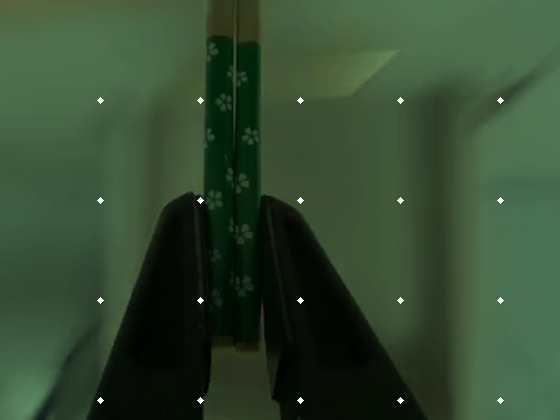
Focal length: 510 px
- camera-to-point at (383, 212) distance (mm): 635
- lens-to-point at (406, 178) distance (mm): 634
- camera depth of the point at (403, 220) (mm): 631
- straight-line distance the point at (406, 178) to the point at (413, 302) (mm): 145
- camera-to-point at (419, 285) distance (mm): 620
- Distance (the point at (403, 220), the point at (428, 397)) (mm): 202
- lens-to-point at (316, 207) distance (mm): 642
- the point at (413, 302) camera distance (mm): 618
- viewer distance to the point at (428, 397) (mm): 601
